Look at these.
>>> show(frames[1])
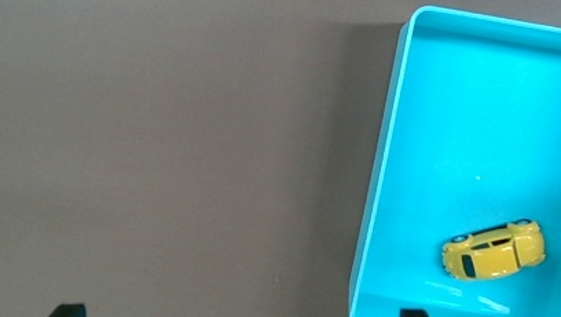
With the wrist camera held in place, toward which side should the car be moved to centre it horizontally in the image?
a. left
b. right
a.
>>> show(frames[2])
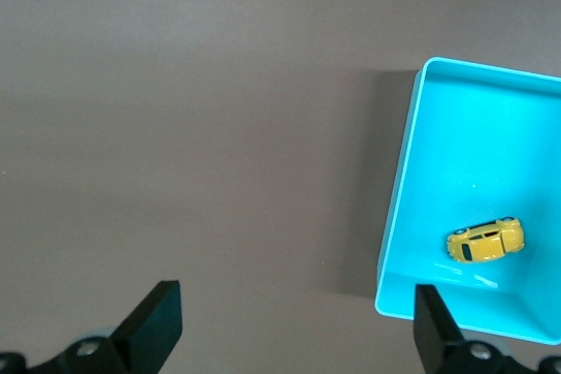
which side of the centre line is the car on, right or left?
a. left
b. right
b.
